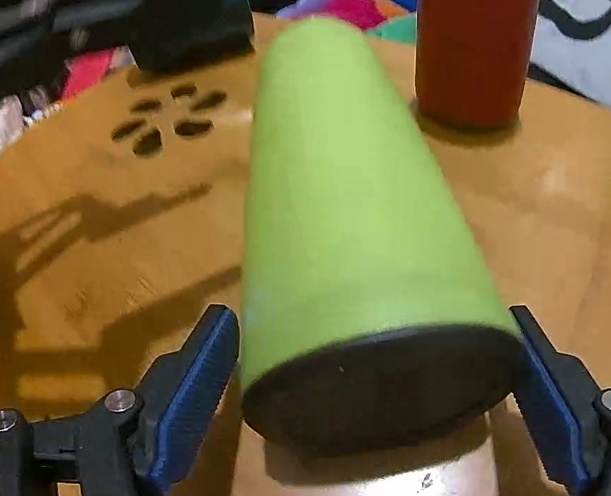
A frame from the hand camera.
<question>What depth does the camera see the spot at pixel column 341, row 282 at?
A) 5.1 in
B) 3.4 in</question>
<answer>B</answer>
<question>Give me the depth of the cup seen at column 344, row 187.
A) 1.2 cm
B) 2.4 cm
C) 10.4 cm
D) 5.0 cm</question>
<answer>C</answer>
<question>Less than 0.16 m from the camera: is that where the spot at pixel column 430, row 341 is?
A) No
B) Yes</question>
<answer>B</answer>
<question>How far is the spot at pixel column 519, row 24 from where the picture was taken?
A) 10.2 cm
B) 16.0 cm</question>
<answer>B</answer>
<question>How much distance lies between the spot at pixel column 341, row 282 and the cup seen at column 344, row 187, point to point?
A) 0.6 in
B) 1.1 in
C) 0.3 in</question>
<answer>B</answer>
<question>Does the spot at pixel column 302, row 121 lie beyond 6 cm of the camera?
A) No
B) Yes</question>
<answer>B</answer>
